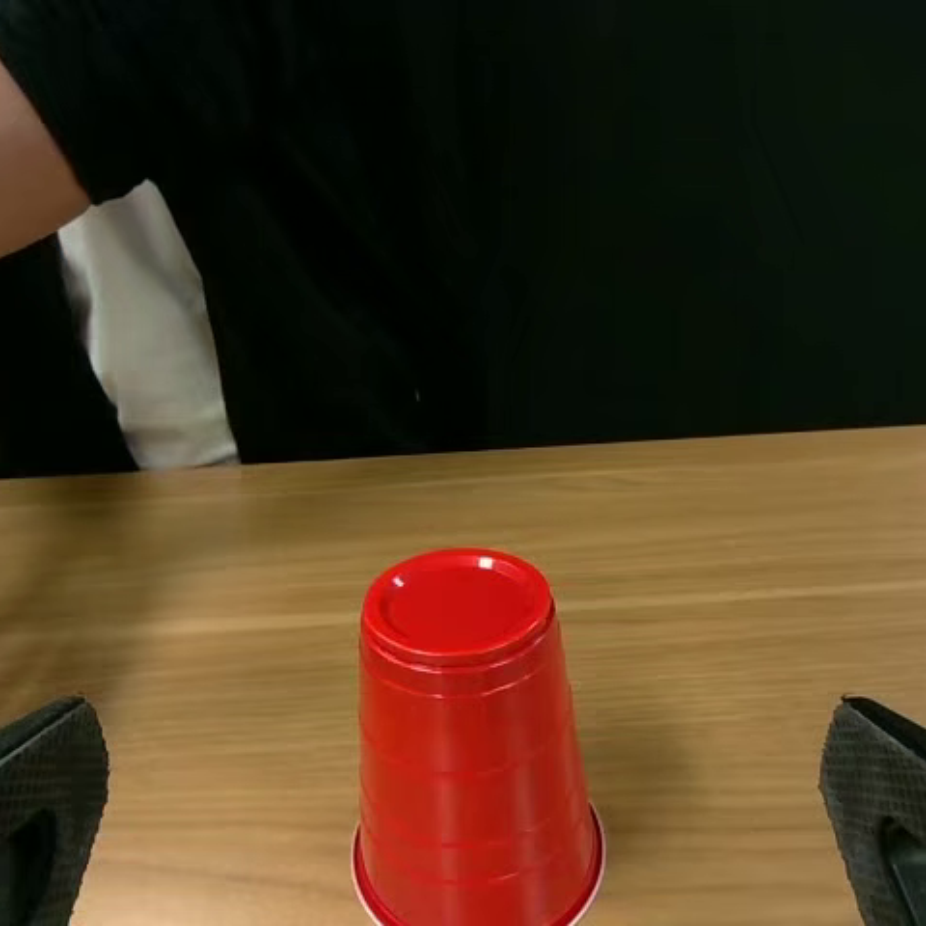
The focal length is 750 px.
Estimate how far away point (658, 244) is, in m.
0.751
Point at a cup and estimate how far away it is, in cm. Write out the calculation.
Pixel: (479, 830)
Opposite edges: (361, 737), (575, 737)
Size in pixels = 575 - 361 = 214 px
Real size: about 7.0 cm
Distance = focal length * real size / size in pixels = 750 * 7.0 / 214 = 24.5 cm
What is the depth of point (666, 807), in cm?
29.7
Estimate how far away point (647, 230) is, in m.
0.742
